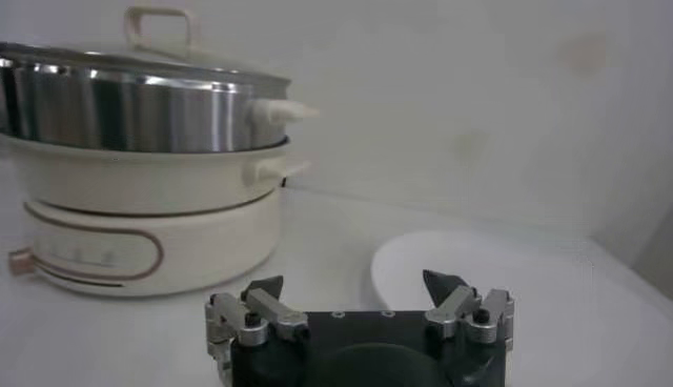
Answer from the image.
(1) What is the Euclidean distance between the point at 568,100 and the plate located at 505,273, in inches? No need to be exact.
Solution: 14 inches
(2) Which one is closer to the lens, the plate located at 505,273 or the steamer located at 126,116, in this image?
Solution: The steamer
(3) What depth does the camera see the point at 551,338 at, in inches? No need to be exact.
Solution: 14 inches
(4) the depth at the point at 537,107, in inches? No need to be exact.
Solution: 25 inches
